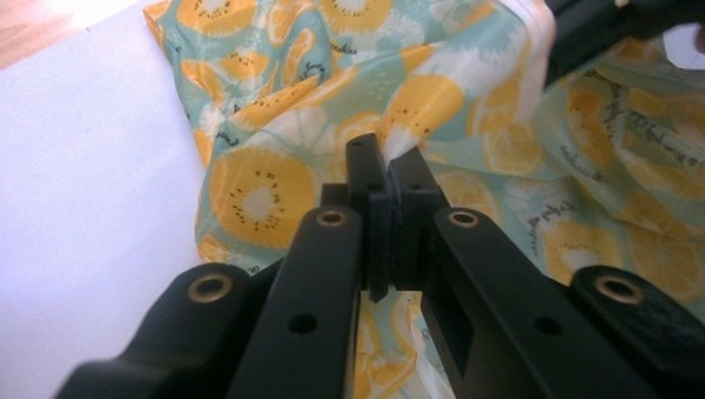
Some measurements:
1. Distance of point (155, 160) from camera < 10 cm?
No.
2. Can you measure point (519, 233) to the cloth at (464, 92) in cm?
12
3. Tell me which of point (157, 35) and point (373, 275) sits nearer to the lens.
point (373, 275)
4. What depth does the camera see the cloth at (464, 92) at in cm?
10
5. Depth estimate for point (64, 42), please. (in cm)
22
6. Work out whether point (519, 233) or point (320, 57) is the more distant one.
point (519, 233)
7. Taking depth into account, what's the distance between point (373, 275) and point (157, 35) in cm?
22
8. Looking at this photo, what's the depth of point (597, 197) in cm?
19
